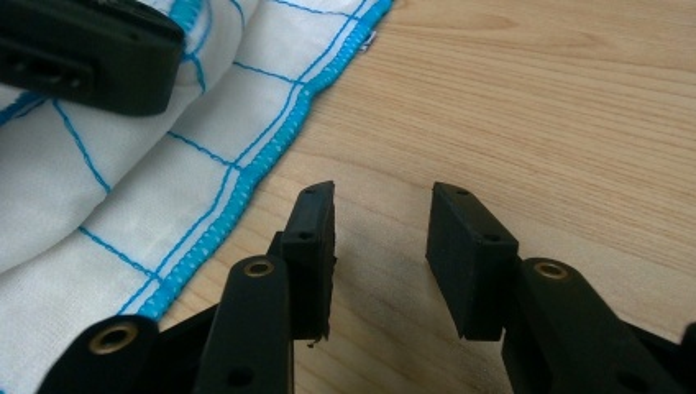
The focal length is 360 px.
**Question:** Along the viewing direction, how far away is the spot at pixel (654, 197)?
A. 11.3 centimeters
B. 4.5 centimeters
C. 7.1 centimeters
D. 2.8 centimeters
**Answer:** A

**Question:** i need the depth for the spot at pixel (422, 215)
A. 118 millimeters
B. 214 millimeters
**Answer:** A

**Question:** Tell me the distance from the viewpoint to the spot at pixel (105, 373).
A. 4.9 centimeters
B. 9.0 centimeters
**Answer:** A

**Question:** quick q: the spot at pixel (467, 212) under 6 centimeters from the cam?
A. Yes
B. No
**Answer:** B

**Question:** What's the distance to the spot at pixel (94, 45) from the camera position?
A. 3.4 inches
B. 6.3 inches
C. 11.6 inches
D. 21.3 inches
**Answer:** A

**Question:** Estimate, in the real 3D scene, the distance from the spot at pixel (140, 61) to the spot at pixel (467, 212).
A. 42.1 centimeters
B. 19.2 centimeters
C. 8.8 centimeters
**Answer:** C

